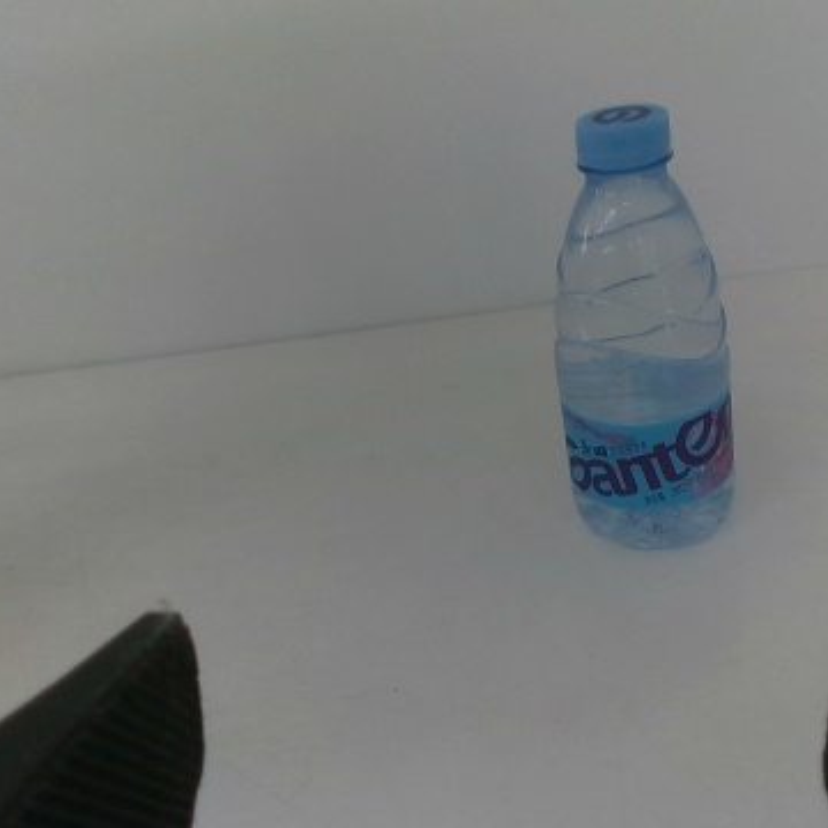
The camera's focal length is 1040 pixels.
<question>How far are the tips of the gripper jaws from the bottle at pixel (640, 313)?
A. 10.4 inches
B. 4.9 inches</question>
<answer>A</answer>
